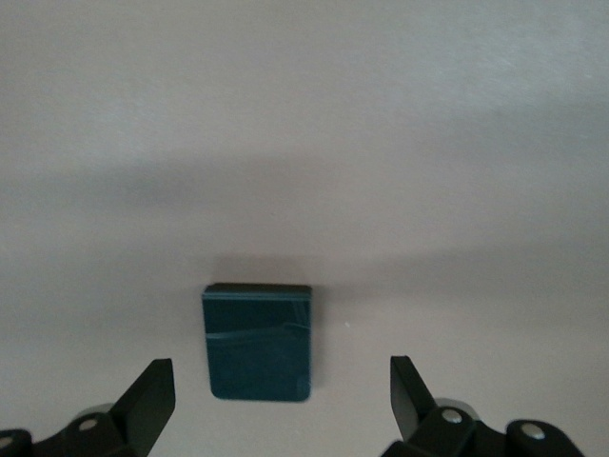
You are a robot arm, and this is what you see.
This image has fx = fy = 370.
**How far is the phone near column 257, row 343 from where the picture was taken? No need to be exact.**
about 24 cm

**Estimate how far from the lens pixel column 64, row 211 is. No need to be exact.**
about 24 cm

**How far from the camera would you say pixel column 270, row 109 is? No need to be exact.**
about 22 cm

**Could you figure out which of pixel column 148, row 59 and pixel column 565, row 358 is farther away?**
pixel column 565, row 358

